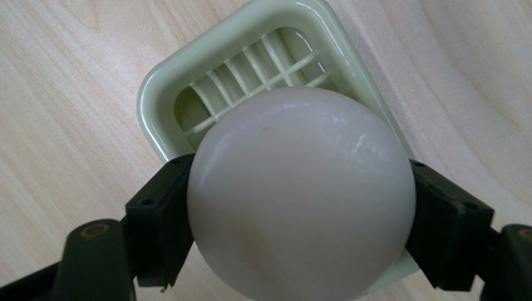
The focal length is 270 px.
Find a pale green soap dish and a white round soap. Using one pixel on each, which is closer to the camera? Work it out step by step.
Pale green soap dish: pixel (277, 47), depth ≈ 11.0 cm
White round soap: pixel (301, 191), depth ≈ 7.2 cm
Depths: 7.2 < 11.0
Closer to the camera: white round soap
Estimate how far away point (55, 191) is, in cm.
14.9
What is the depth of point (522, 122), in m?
0.12
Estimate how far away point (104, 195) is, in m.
0.15
